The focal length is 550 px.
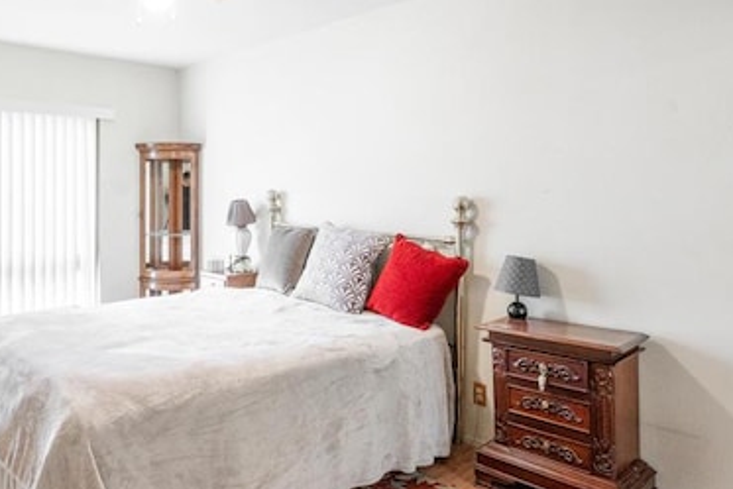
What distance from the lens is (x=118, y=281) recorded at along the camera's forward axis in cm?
464

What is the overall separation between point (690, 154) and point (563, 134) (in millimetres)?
521

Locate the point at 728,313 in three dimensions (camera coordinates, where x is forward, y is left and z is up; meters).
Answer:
(2.55, -1.41, -0.26)

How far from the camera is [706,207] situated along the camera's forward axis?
101 inches

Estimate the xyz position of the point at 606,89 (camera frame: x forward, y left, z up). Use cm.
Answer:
(274, -108, 73)

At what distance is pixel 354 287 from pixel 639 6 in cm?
190

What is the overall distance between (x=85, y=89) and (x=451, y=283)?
11.1 ft

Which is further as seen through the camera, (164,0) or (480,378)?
(480,378)

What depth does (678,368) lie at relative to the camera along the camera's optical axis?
2.68 m

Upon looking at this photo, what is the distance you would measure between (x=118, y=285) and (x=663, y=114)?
4.12 metres

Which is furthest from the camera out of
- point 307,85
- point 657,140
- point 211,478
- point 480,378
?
point 307,85

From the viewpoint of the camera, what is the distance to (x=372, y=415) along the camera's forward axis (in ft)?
8.39

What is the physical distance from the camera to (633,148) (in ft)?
8.86

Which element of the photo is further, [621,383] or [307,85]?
[307,85]

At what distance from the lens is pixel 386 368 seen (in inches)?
104

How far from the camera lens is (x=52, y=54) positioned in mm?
3996

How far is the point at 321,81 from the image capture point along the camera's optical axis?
3.81 m

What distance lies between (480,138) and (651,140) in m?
0.79

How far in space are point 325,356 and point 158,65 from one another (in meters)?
3.61

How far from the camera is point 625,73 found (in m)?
2.69

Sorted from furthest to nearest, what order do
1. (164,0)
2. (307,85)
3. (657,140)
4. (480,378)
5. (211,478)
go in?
(307,85), (480,378), (657,140), (164,0), (211,478)

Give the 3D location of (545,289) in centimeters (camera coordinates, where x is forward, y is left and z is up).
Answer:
(297, -85, -21)
